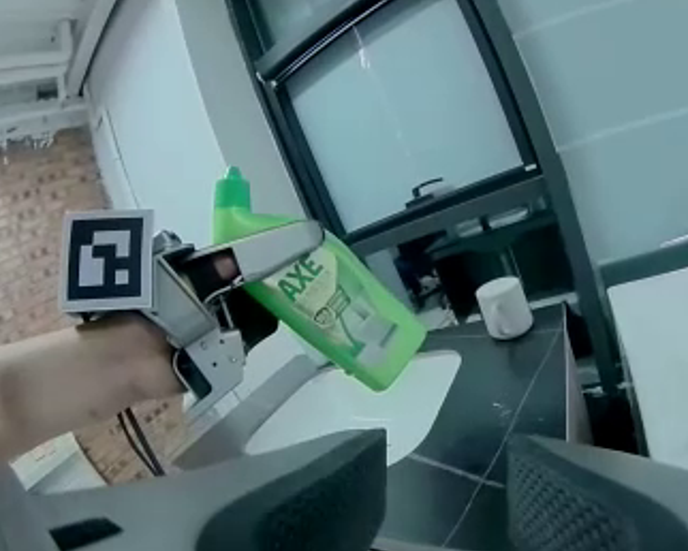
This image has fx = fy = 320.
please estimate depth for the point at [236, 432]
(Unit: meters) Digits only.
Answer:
0.706
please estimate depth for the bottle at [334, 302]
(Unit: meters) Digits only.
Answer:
0.276
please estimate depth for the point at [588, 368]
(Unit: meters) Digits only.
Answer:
0.990
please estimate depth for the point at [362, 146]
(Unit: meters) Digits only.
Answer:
1.215
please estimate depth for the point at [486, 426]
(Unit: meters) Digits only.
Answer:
0.350
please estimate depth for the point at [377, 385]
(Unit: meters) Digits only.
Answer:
0.280
